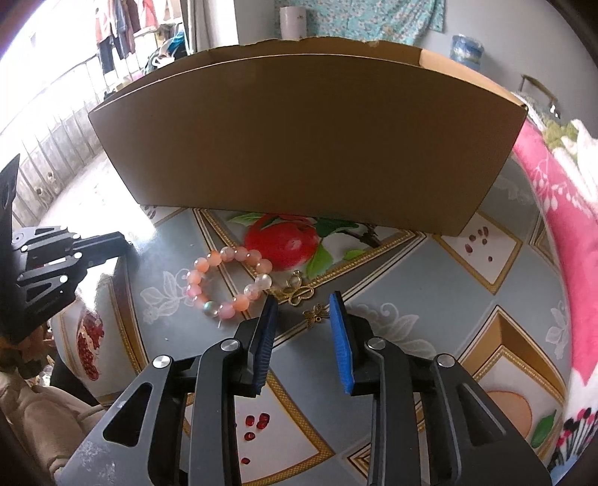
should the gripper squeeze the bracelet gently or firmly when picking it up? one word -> Gently
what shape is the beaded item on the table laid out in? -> It's laid out in a rough ring.
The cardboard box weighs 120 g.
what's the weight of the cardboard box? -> 120 g
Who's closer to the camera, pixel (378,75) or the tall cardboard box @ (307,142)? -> pixel (378,75)
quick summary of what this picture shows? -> A gripper with blue-tipped fingers reaches over a patterned table holding a pink beaded bracelet and a brown cardboard box, with another black gripper at the left.
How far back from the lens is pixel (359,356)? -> roughly 7.7 cm
